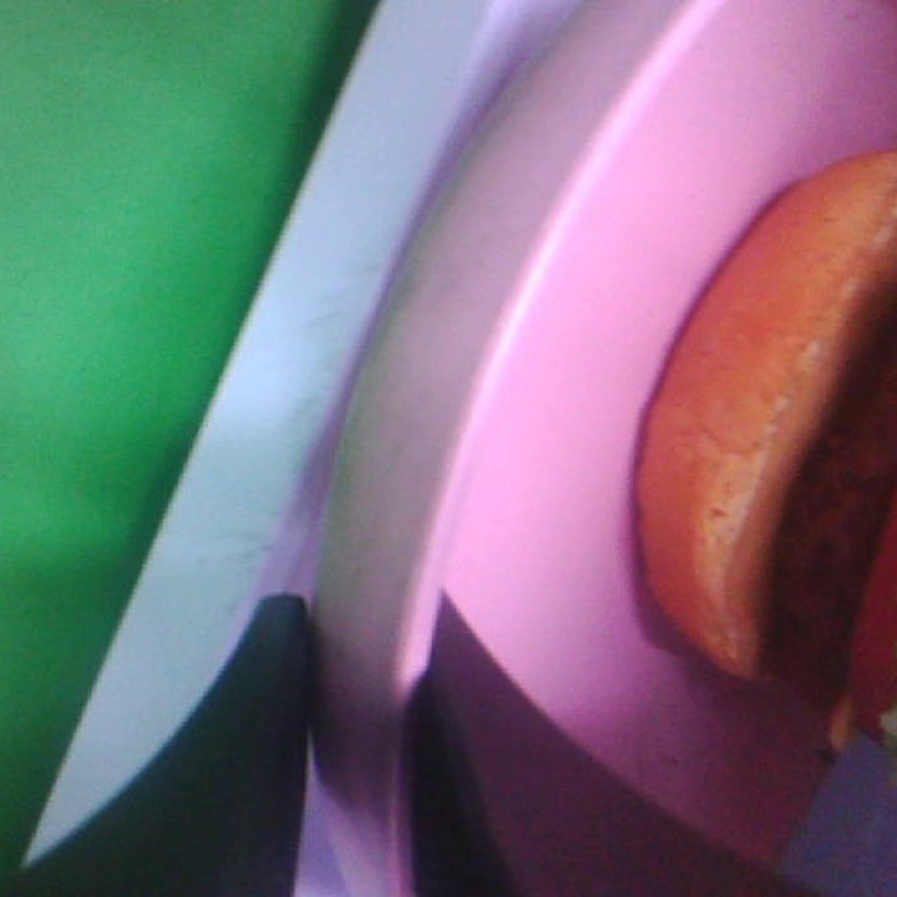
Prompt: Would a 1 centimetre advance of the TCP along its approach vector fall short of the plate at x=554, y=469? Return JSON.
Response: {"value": true}

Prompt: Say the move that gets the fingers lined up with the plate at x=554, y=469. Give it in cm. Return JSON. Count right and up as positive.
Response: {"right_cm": 3.4, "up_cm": 1.4}

